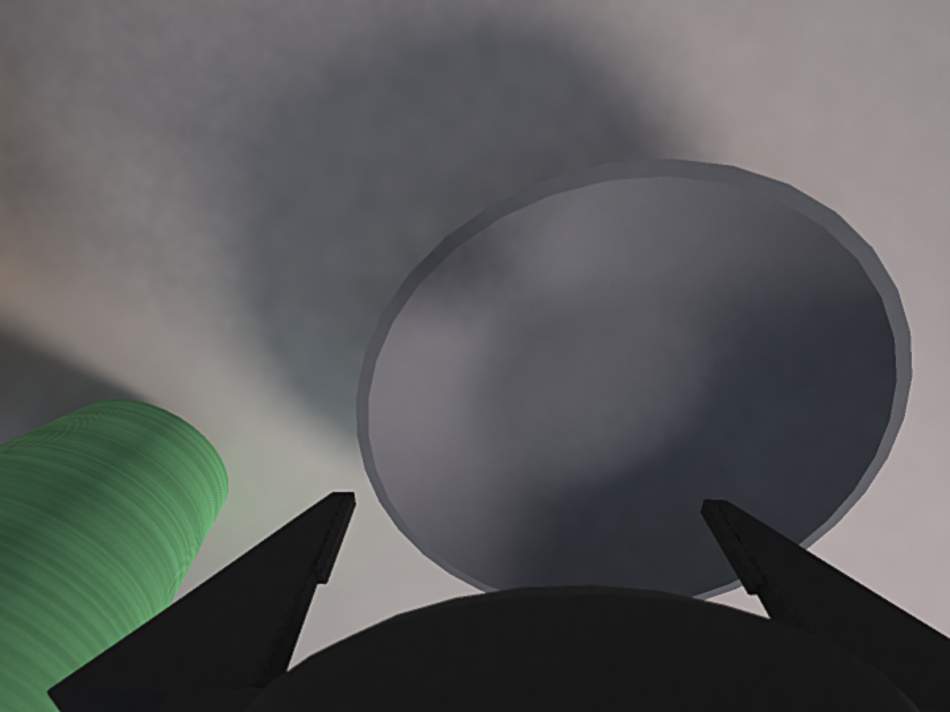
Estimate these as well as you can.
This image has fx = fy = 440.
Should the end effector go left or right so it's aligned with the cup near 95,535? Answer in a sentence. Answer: In the photo, the cup near 95,535 is found to the left of the gripper.
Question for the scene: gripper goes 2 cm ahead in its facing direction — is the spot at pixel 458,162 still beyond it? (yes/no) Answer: yes
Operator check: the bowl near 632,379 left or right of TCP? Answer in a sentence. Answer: Compared with the jaws, the bowl near 632,379 is off to the right.
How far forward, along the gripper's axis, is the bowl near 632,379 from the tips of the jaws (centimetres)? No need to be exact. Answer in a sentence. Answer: The axial distance from the jaws to the bowl near 632,379 is 3 cm.
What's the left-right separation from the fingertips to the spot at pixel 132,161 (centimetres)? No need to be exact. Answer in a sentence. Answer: The TCP must translate sideways to align with the spot at pixel 132,161, by 10 cm left.
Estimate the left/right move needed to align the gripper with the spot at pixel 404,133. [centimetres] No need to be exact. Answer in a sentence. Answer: Relative to the jaws, the side-to-side position of the spot at pixel 404,133 is 3 cm left.
